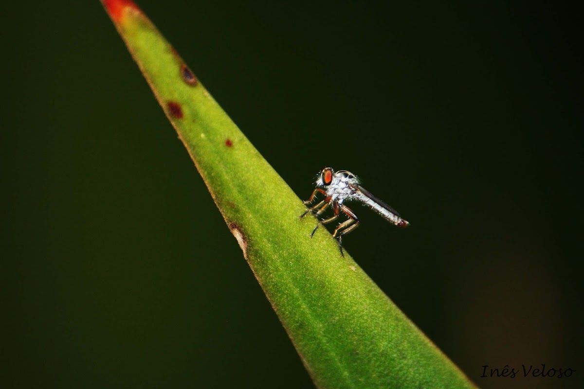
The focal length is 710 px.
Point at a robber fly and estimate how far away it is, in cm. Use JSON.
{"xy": [338, 195], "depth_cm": 8.4}
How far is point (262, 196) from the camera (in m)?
0.06
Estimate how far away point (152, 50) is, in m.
0.06
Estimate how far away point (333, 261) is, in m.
0.06
